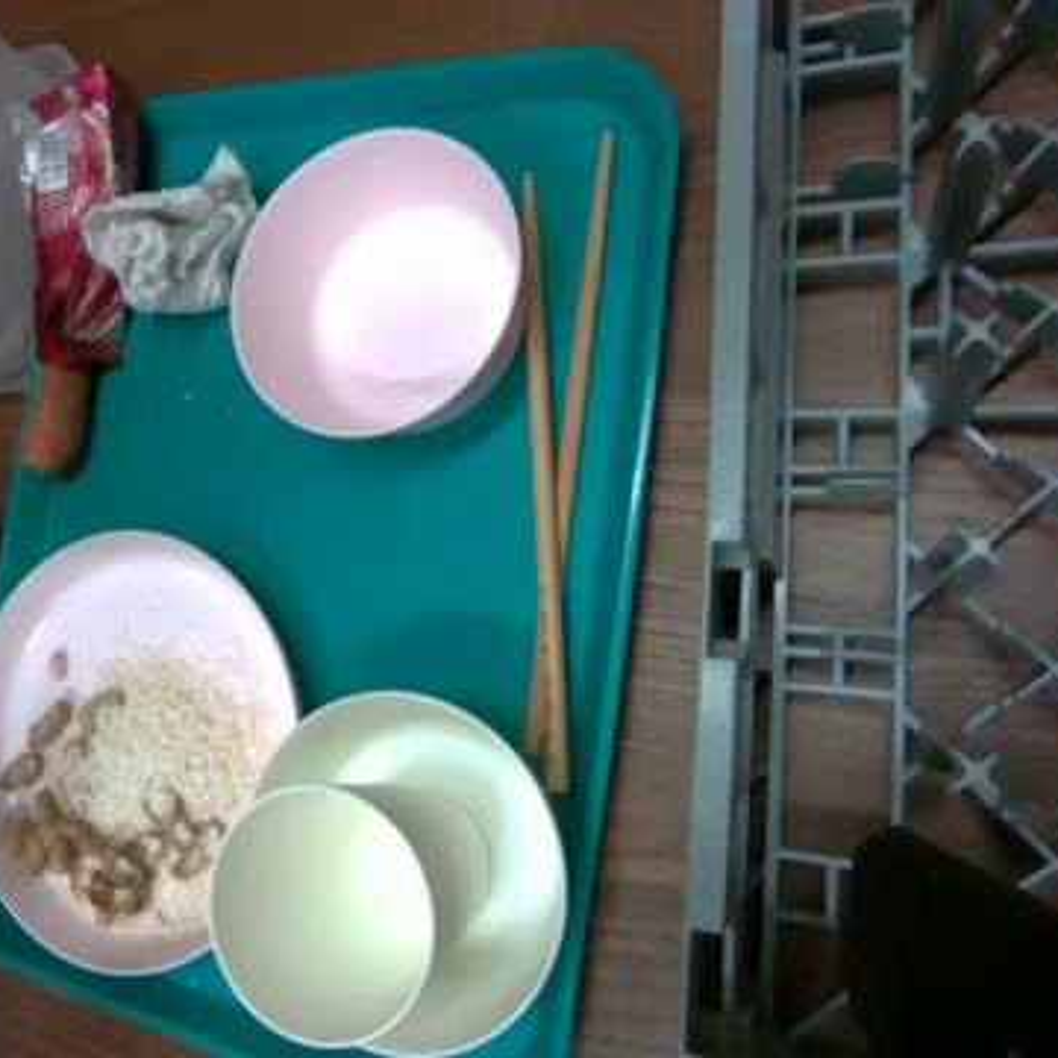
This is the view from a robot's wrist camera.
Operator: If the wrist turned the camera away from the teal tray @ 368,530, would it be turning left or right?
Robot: Right.
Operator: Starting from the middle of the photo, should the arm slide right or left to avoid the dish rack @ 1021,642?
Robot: Left.
